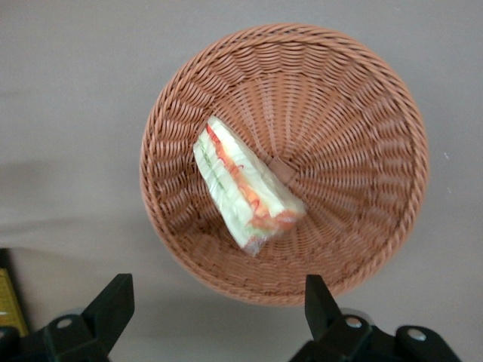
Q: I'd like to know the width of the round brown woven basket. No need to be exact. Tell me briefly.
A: Just about 29 cm.
